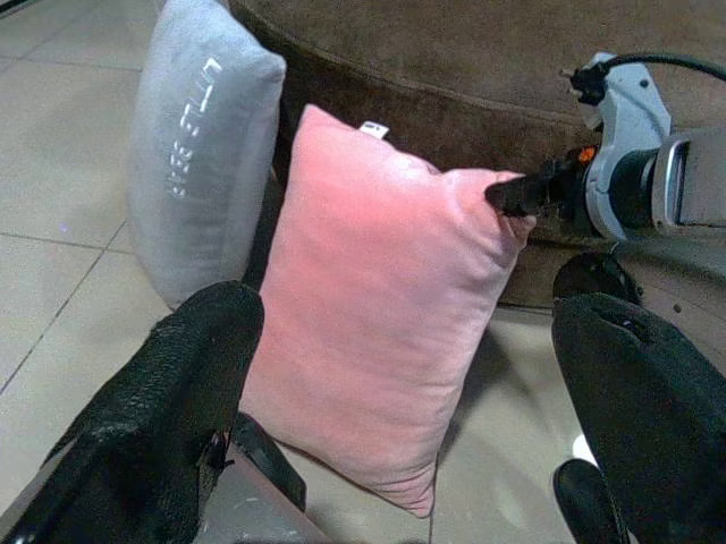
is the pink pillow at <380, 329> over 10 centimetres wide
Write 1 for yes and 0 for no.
1
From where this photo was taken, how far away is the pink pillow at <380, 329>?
44.5 centimetres
